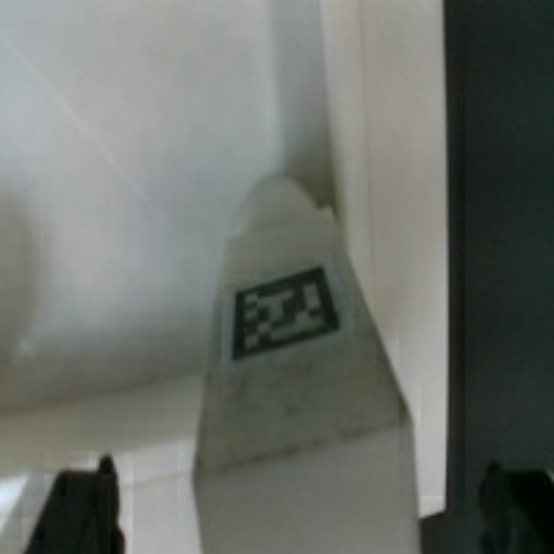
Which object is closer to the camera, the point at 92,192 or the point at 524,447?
the point at 92,192

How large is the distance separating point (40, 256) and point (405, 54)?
0.118 metres

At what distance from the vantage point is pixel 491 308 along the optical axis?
0.515 ft

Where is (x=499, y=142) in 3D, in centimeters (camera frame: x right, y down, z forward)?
(7.4, -2.5, 14.6)

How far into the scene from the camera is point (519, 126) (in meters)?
0.146

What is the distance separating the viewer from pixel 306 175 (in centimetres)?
14.3

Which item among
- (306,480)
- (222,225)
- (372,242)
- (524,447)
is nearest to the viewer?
(306,480)

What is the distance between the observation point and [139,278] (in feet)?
0.480

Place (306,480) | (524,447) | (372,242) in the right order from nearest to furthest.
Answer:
(306,480) < (372,242) < (524,447)

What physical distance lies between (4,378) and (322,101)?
121 mm

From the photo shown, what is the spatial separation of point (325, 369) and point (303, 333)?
1.0 centimetres

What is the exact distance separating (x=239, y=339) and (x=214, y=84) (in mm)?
67

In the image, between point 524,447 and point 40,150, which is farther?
point 524,447

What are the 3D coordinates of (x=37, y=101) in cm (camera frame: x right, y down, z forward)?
(-7.4, -3.1, 13.4)

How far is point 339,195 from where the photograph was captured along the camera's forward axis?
0.124 meters

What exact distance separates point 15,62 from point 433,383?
13.7 centimetres

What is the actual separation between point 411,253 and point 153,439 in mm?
81

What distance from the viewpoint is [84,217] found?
0.142 m

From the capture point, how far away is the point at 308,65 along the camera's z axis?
0.137 m

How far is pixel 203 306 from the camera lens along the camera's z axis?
14.9 centimetres

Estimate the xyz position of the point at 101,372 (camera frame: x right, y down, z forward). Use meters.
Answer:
(-0.061, 0.019, 0.151)

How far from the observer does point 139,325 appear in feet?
0.490

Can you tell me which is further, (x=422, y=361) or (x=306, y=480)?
(x=422, y=361)
